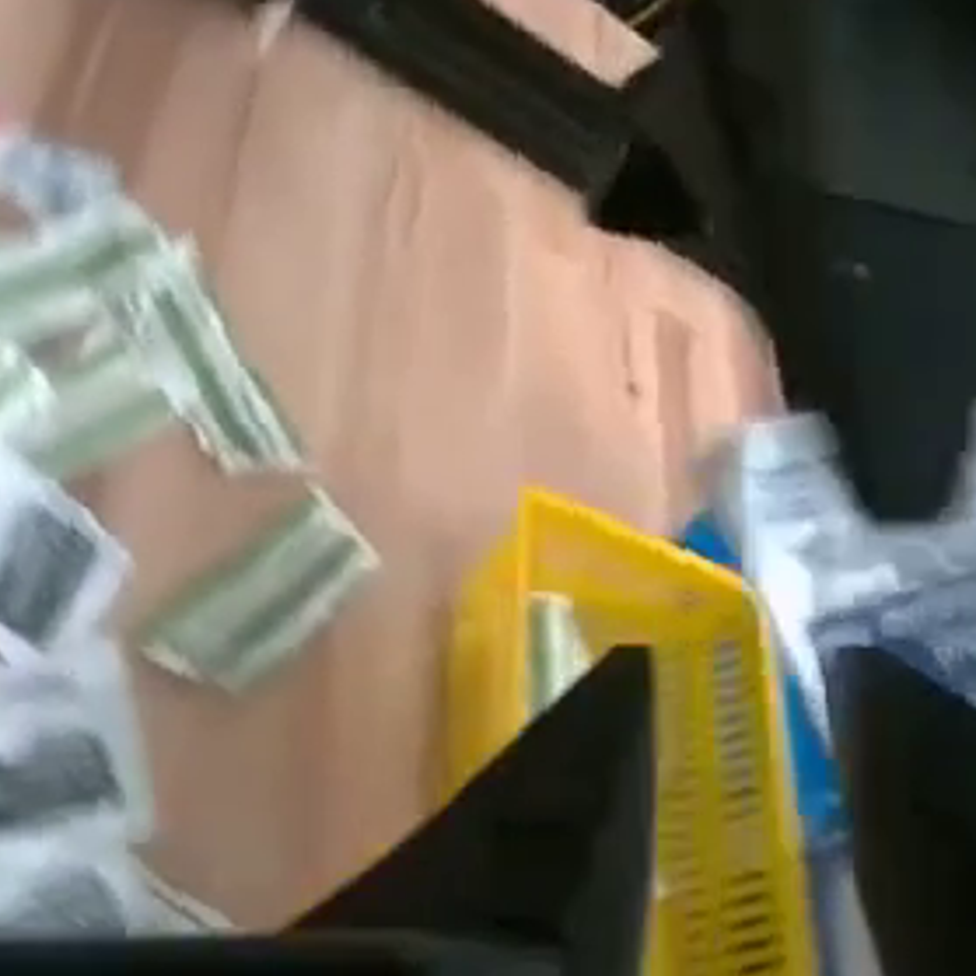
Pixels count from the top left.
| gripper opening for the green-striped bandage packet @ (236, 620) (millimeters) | 33 |
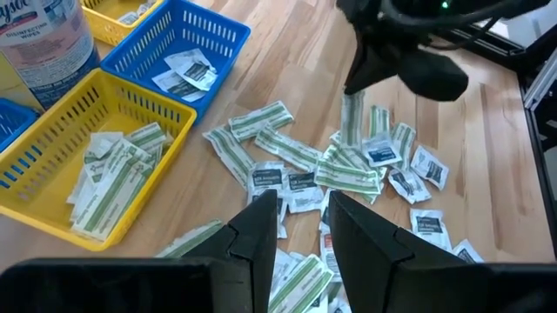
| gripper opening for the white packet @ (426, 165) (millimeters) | 57 |
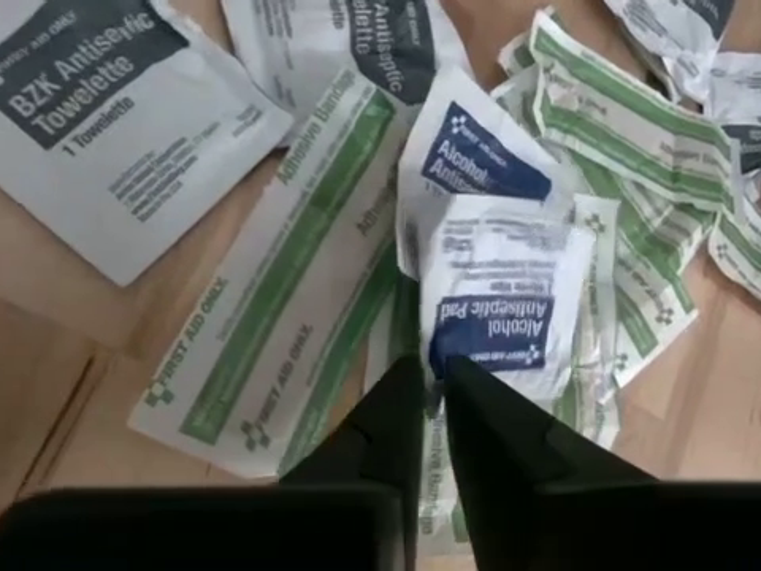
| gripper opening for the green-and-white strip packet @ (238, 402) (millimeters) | 33 |
